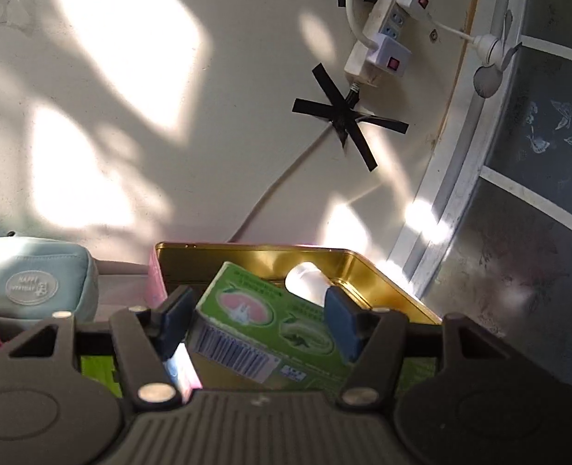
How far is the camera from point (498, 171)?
55.7cm

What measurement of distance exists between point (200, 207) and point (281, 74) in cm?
19.5

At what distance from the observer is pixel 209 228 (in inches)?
17.71

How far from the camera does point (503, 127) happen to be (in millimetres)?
539

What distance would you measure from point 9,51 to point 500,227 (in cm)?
76.7

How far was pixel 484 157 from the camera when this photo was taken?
0.570 metres

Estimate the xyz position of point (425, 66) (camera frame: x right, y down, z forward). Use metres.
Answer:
(0.245, -0.278, 0.509)

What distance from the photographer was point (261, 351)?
12.0 cm

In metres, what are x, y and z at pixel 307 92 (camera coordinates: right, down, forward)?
(0.031, -0.181, 0.422)

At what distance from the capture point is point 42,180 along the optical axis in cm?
30.5

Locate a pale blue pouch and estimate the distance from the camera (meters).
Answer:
(12, 282), 0.225 meters

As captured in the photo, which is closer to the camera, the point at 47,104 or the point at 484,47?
the point at 47,104

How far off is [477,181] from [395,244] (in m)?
0.215

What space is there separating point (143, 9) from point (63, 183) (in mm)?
206

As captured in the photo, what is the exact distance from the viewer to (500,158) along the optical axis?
1.804 feet

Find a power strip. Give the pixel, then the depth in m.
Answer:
[382, 41], 0.359 m

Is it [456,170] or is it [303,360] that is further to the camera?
[456,170]

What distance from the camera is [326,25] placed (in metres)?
0.386
